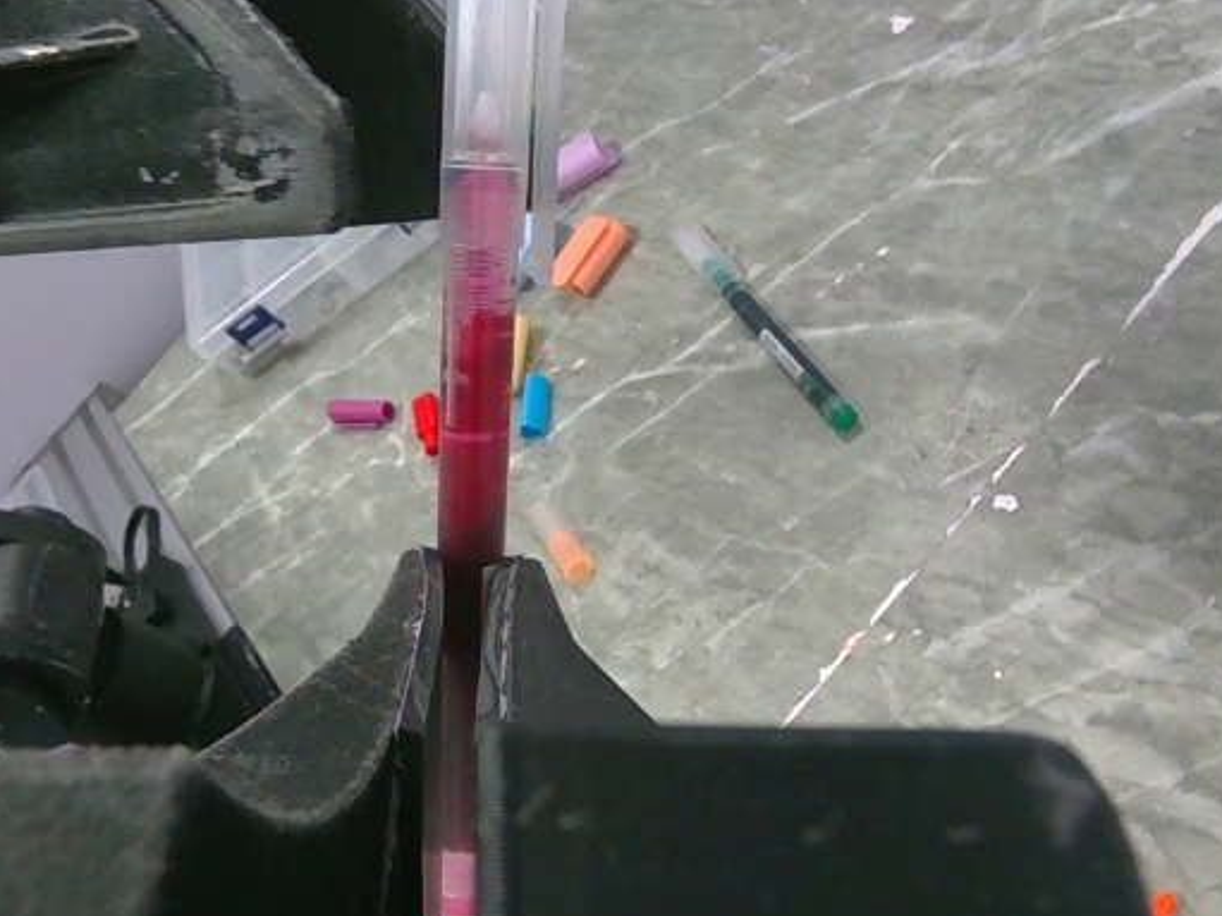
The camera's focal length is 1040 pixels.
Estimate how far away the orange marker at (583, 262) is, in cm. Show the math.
True size: about 4.2 cm
Edges: (565, 288), (614, 220)
Size in pixels = sqrt((614 - 565)^2 + (288 - 220)^2) = 84 px
Depth = focal length * true size / size in pixels = 1040 * 4.2 / 84 = 52.0 cm
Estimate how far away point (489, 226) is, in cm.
13.2
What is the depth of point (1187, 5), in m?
0.410
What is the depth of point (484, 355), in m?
0.136
